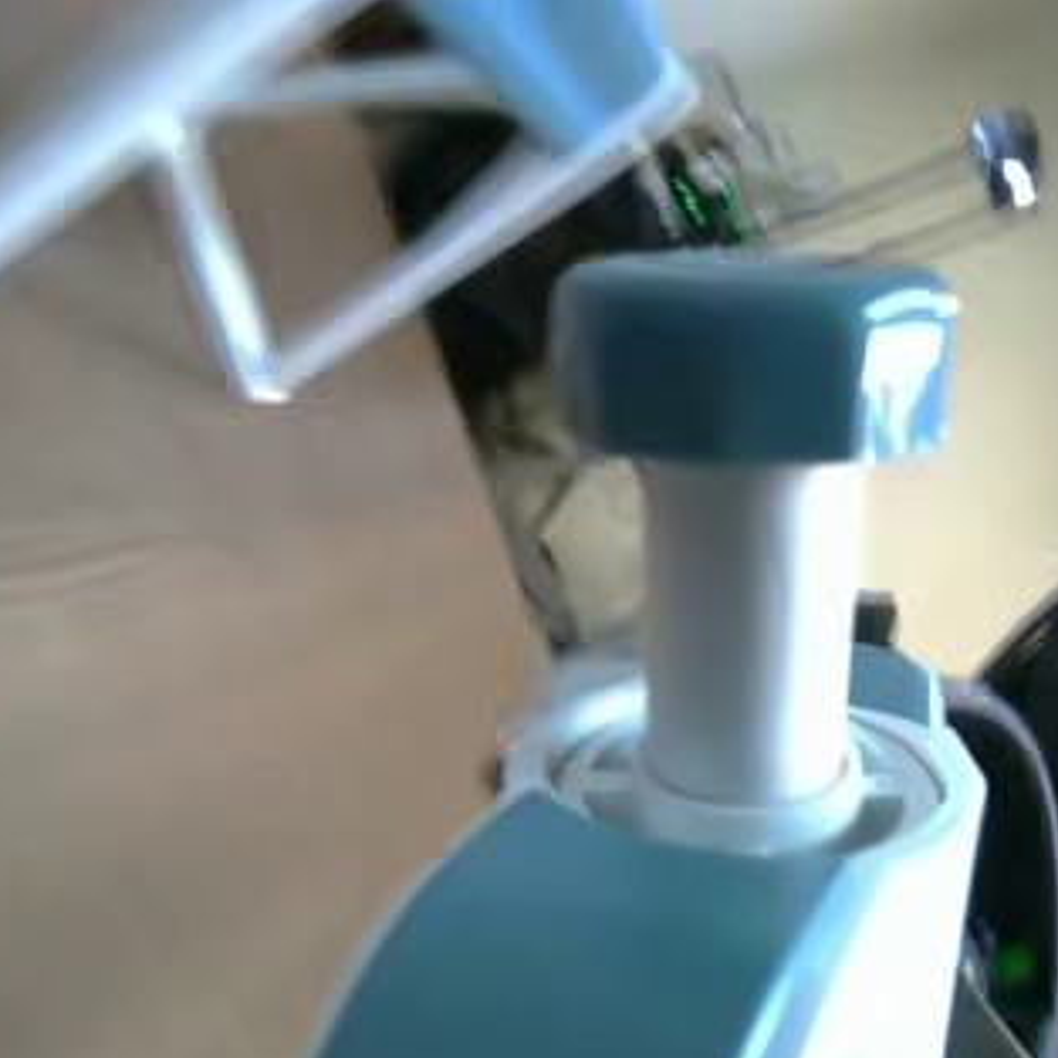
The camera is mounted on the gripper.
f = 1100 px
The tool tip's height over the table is 26 centimetres.
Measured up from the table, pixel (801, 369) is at 29 centimetres.
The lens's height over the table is 29 centimetres.
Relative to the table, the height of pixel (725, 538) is 28 centimetres.
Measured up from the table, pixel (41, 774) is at 0 centimetres.
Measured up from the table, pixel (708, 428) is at 28 centimetres.
